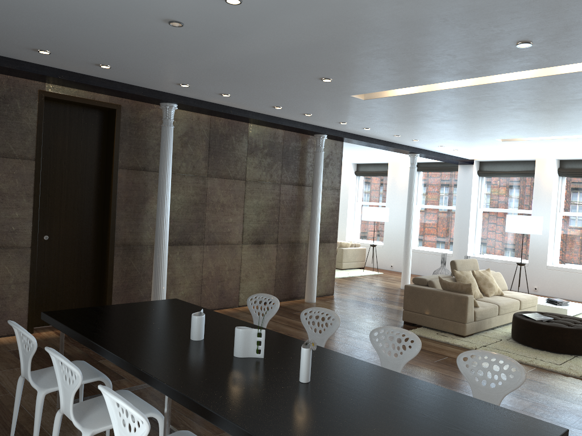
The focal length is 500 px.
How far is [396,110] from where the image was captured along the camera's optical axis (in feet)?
21.8

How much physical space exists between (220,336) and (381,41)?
255cm

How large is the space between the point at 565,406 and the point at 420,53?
3.41 metres

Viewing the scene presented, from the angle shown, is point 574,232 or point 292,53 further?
point 574,232

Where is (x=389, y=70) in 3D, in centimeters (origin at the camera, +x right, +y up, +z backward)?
(93, 139, -474)

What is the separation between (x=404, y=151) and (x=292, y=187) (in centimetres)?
306

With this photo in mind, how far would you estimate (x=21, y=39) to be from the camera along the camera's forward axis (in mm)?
4463

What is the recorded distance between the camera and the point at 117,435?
2.29m

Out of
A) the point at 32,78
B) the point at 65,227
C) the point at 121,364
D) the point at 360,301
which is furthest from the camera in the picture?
the point at 360,301

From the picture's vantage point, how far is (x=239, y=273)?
793 cm

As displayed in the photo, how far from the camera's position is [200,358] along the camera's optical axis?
3013 millimetres

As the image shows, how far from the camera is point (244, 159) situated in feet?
25.7

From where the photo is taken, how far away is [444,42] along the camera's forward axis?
3.87 meters

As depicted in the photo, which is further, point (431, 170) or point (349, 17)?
point (431, 170)

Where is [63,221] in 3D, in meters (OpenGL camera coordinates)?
(-2.82, -0.04, -6.24)

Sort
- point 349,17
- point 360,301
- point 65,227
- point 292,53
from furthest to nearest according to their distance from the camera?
point 360,301 > point 65,227 > point 292,53 > point 349,17

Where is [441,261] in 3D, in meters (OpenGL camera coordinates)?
(3.55, -1.04, -11.91)

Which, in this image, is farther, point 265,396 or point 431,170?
point 431,170

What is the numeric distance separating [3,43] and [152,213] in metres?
2.79

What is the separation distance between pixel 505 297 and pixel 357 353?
3.48 meters

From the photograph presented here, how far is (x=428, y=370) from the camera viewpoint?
5.37 m

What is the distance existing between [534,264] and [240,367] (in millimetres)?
10022

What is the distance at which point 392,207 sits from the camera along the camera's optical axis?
13867 millimetres
